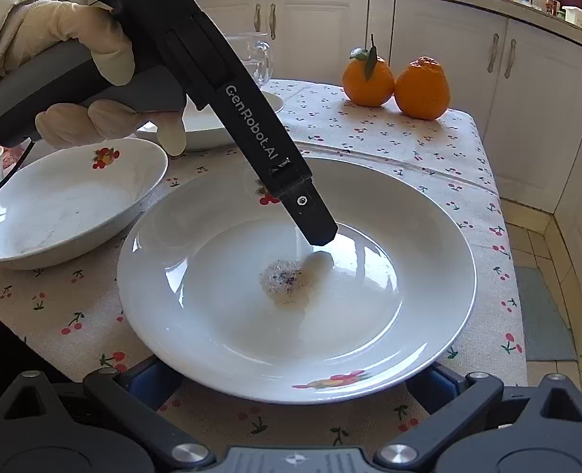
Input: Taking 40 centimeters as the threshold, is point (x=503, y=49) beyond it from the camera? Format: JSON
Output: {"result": true}
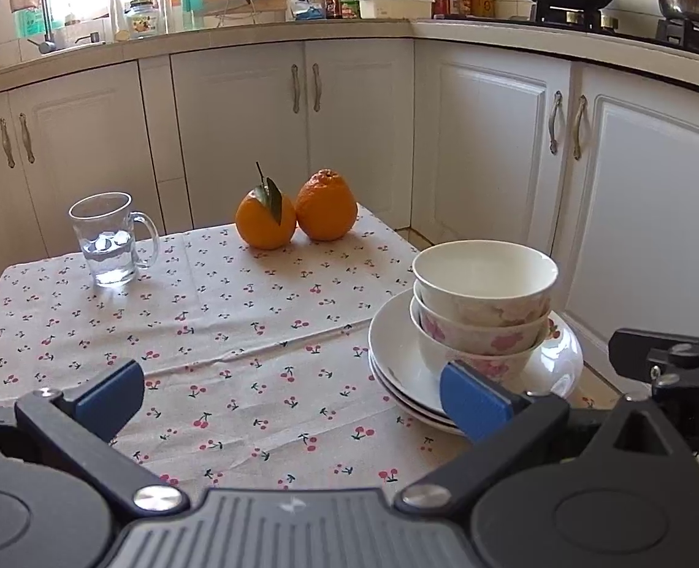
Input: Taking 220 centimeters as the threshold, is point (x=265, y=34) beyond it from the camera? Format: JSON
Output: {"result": false}
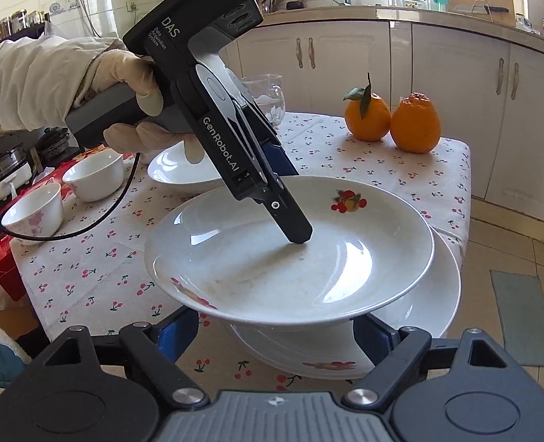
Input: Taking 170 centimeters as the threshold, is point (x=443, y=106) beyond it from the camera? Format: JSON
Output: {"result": false}
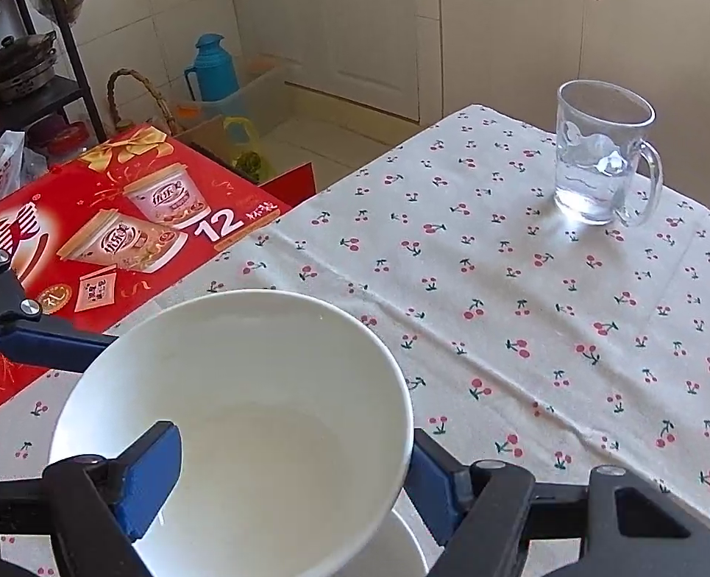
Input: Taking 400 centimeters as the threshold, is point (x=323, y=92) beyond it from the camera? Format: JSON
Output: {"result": false}
